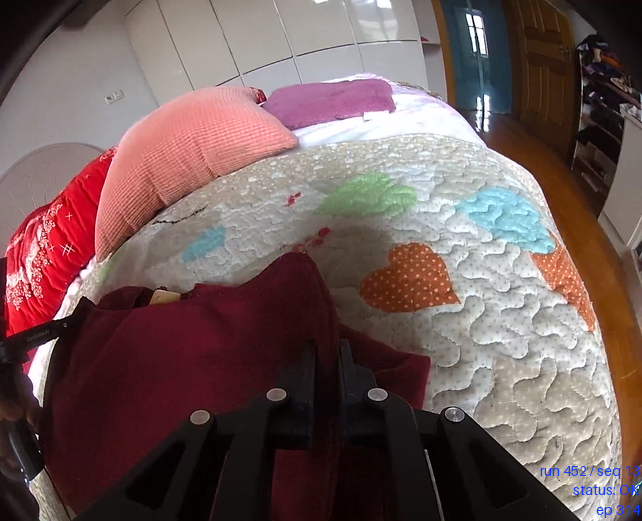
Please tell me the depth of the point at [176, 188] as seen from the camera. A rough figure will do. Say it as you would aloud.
three hundred thirty-one millimetres

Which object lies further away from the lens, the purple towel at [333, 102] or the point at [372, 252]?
the purple towel at [333, 102]

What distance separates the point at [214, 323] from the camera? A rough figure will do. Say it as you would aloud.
one hundred fifty-three millimetres

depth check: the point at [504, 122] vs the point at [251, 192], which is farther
the point at [504, 122]

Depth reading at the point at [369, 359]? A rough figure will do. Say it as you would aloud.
one hundred twenty-one millimetres

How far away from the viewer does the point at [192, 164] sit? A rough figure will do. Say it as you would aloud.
three hundred thirteen millimetres

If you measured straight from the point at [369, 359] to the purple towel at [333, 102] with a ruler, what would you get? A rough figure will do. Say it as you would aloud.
five hundred thirty-two millimetres

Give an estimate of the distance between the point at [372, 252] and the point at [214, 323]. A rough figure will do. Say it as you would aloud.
one hundred twenty millimetres

